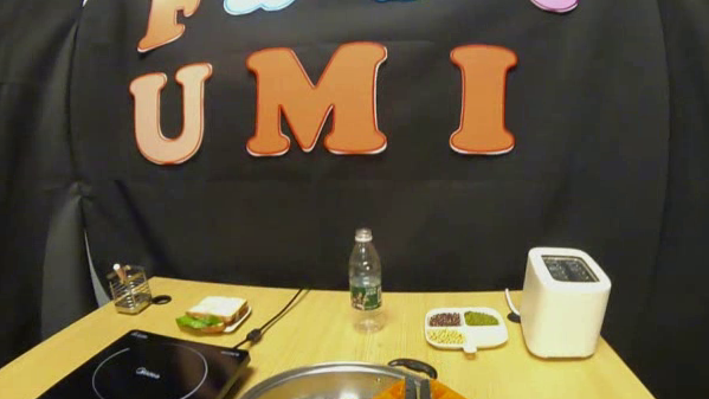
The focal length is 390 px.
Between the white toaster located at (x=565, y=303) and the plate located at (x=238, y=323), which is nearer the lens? white toaster
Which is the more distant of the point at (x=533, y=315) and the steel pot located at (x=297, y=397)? point at (x=533, y=315)
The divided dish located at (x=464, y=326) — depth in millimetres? 653
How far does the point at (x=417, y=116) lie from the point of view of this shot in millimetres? 901
